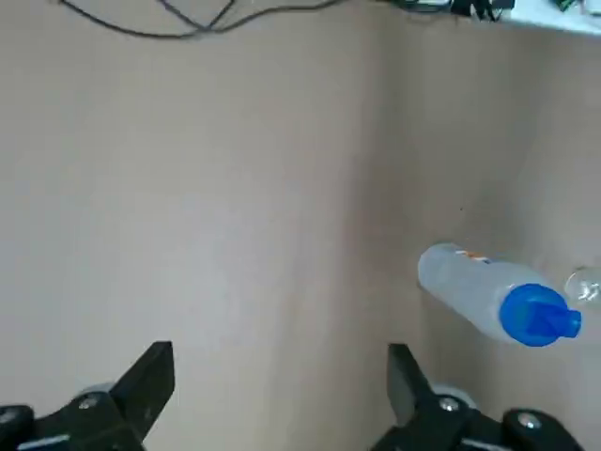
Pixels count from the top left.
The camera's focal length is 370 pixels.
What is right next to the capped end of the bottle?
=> A small clear, rounded object is next to the capped end of the bottle.
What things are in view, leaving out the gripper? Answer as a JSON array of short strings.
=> ["bottle", "black cable", "small clear object", "table surface"]
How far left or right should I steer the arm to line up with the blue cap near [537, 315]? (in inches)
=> right 9.3 inches
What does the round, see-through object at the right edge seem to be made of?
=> Clear glass or plastic
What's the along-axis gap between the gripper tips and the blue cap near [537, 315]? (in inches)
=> about 7.7 inches
